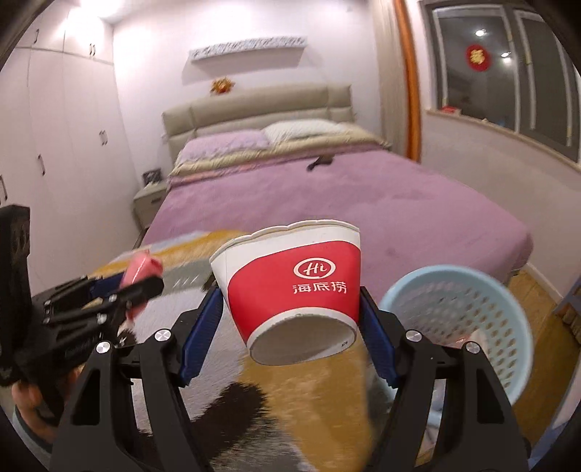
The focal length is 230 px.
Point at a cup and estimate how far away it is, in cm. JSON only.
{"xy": [289, 282], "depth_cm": 10.4}
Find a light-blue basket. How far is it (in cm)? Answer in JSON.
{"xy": [445, 302], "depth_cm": 32.4}
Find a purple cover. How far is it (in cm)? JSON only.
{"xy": [416, 218], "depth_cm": 74.5}
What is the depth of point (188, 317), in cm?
9.0
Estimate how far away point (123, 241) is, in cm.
155.0
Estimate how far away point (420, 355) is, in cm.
6.3
